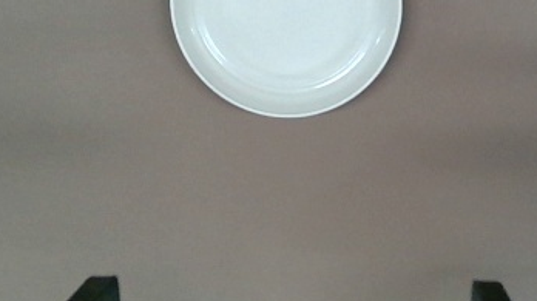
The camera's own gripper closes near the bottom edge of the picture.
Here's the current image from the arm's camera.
Estimate how much forward motion is left before the fingertips draw even with the beige plate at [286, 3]. Measure in inches.
Approximately 15 inches.
What is the vertical displacement of the beige plate from the gripper axis in the end effector's frame? Measure in inches.
Up by 3 inches.
